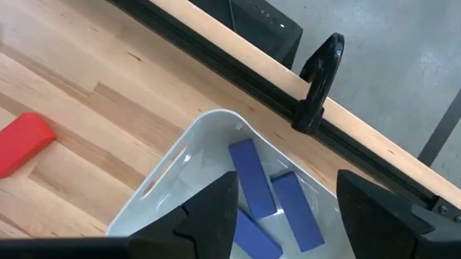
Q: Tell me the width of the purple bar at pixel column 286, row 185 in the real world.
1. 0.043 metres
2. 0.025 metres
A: 2. 0.025 metres
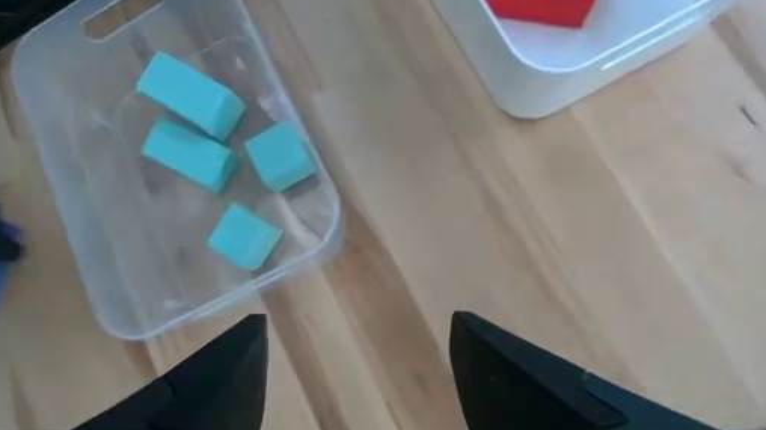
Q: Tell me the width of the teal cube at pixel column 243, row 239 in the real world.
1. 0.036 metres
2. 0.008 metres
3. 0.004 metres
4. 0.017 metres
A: 1. 0.036 metres
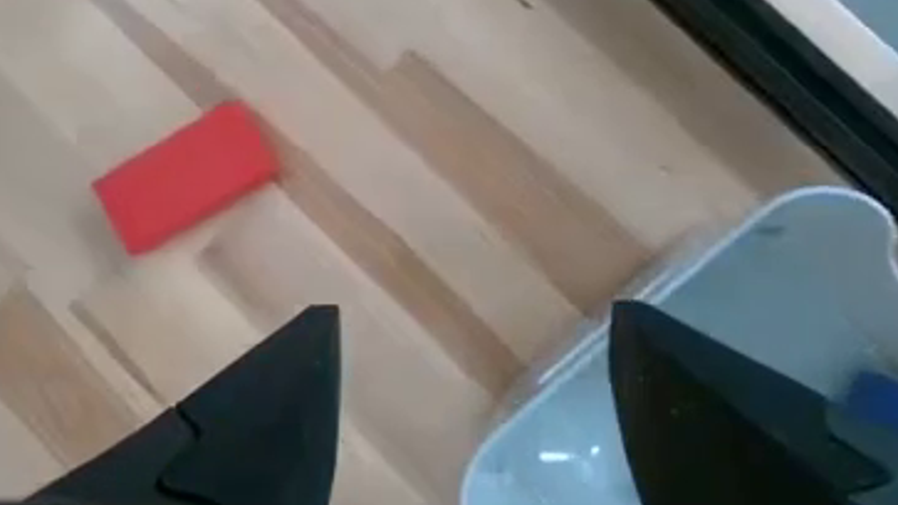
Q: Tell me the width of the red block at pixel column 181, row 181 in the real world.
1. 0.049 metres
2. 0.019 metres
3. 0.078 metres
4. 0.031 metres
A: 4. 0.031 metres
